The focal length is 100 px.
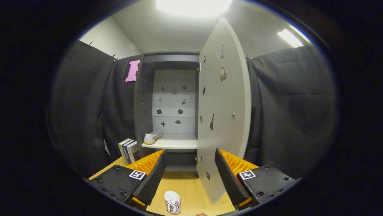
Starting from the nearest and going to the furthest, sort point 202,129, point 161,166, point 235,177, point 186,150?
point 235,177
point 161,166
point 202,129
point 186,150

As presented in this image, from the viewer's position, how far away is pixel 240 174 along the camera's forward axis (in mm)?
66

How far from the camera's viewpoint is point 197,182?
0.481 meters

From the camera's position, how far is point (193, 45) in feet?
5.685

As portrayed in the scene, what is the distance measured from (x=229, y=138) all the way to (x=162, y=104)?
66.5 centimetres

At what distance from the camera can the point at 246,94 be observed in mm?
152

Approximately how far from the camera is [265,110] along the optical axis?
919 millimetres

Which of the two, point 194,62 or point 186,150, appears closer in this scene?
point 194,62

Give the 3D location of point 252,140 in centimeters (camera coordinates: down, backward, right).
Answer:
(39.5, -96.3, 68.8)

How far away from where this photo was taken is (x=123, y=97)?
0.855 meters

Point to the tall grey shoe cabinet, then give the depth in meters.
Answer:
(146, 99), 0.606 meters

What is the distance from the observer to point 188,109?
0.789 metres

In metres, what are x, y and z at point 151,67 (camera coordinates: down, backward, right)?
(-0.351, -0.570, -0.296)

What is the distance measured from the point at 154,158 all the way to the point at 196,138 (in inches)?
22.46

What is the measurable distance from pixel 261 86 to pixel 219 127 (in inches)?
43.43

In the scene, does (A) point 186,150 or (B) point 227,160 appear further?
(A) point 186,150

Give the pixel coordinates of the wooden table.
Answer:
(191, 188)

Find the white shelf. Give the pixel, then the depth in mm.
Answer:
(175, 145), 532 mm

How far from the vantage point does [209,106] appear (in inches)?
13.07

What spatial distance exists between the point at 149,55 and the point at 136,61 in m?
0.657
